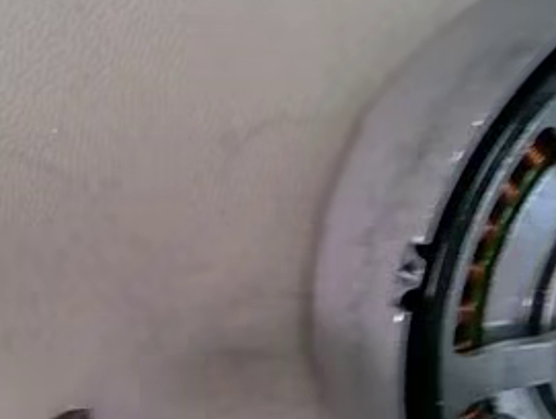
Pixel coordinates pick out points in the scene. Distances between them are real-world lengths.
- distance between the spot at pixel <128, 370> and the spot at pixel <181, 77>: 3.9 cm.
- lens-to-spot at pixel <66, 185> distance: 10.1 cm.
- the spot at pixel <376, 7> depth estimate: 11.4 cm.
- the spot at pixel <360, 91> → the spot at pixel <380, 270> length: 2.6 cm.
- line length the spot at pixel <165, 126> to the spot at pixel <66, 185>: 1.5 cm.
- the spot at pixel <360, 91> observed depth: 11.6 cm.
- the spot at pixel <380, 270> depth: 10.4 cm.
- distance camera to the spot at pixel <128, 370>: 10.8 cm.
